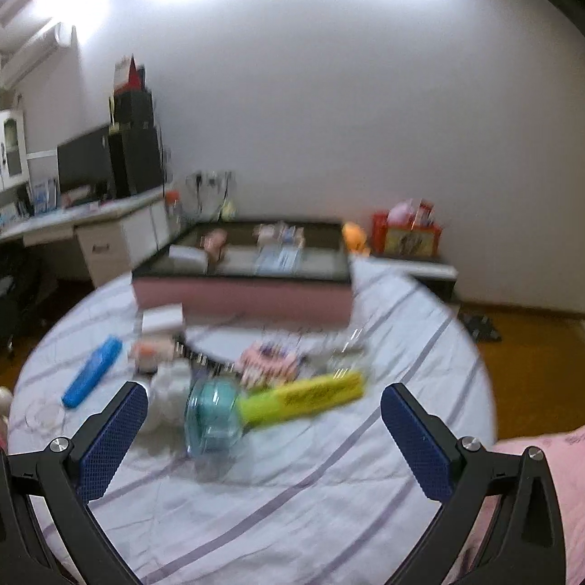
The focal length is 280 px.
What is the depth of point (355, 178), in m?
1.26
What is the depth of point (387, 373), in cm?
23.7
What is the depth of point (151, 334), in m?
0.29
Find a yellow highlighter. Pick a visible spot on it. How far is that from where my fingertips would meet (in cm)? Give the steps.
Where the fingertips would meet: pixel (264, 383), depth ≈ 12.9 cm
Yellow highlighter: pixel (314, 395), depth ≈ 21.2 cm
Ahead = object depth - fingertip depth = 21.2 - 12.9 = 8.3 cm
Right of the fingertips ≈ 4.1 cm
Down from the fingertips ≈ 3.4 cm
Total distance = sqrt(ahead^2 + right^2 + down^2) = sqrt(8.3^2 + 4.1^2 + 3.4^2) = 9.9 cm
